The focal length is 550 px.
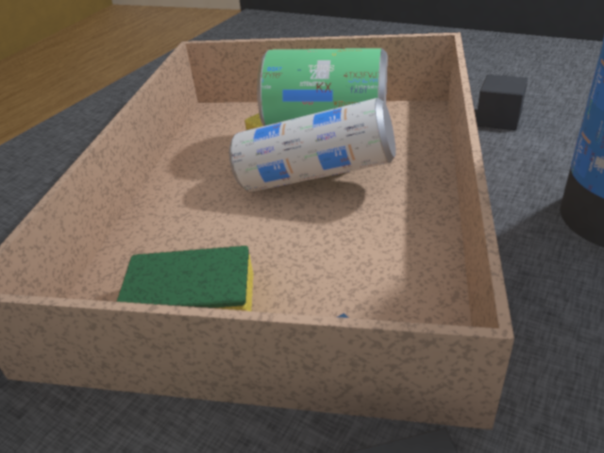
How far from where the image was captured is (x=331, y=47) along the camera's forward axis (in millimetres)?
586

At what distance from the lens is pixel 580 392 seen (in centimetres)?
31.5

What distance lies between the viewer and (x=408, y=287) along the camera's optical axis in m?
0.386

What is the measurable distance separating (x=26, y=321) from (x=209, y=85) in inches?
15.59

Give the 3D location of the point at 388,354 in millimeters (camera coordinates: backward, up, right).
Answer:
(-276, -64, 43)

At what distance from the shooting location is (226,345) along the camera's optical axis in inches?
11.53

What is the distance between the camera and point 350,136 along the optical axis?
42.8 centimetres

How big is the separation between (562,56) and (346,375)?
0.562 m

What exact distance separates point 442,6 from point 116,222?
55.7cm

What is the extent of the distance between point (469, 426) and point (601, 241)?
0.624 feet

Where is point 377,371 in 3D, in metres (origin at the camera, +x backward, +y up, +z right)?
(-0.286, -0.075, 0.039)

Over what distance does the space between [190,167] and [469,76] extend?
0.349 meters

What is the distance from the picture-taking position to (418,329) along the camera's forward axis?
263 millimetres

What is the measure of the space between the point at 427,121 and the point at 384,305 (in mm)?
265

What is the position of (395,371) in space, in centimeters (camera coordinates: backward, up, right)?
(-28.3, -7.4, 4.8)

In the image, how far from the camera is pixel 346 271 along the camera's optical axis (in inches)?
15.89

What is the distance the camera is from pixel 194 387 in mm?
323

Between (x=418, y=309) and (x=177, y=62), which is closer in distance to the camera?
(x=418, y=309)

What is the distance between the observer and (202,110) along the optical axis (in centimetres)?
63.4
